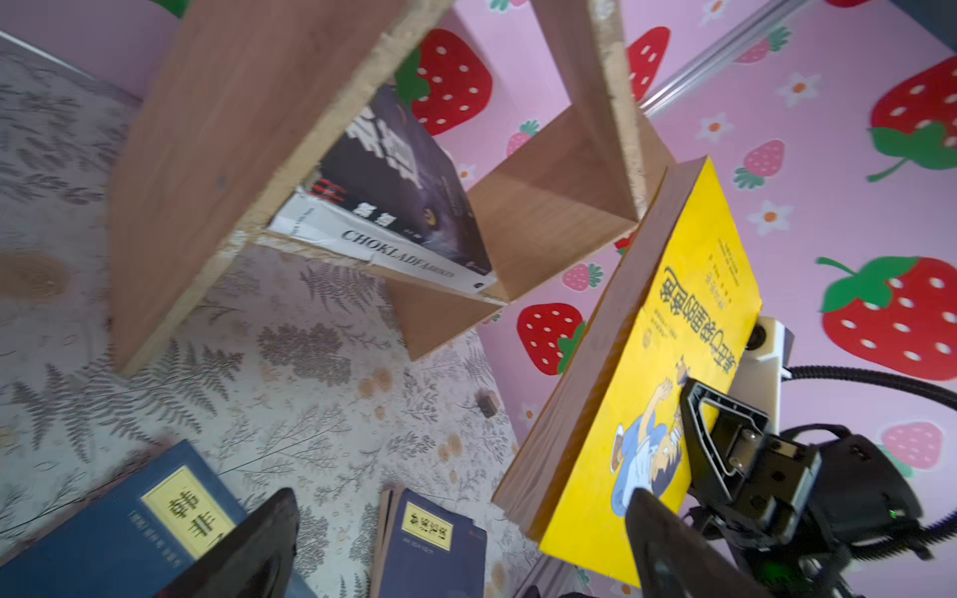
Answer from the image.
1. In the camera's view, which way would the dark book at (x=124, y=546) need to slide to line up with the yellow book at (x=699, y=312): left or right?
Right.
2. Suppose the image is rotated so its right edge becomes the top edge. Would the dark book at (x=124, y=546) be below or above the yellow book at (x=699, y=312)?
Below.
